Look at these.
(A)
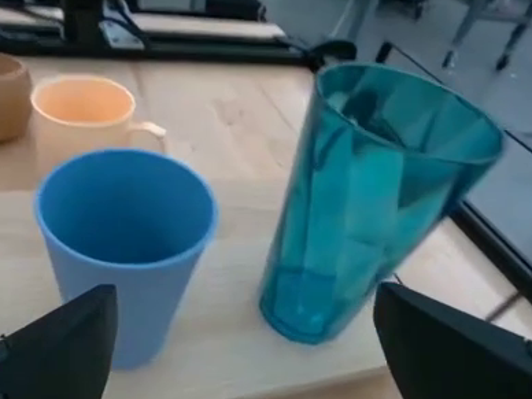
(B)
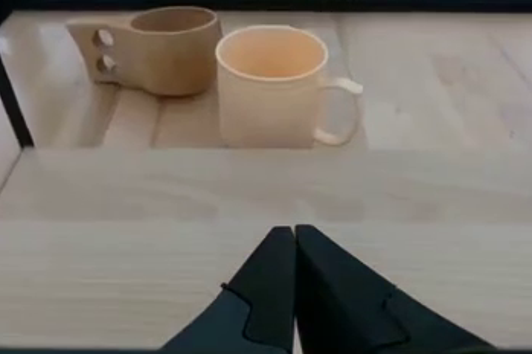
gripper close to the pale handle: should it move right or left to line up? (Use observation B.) Right.
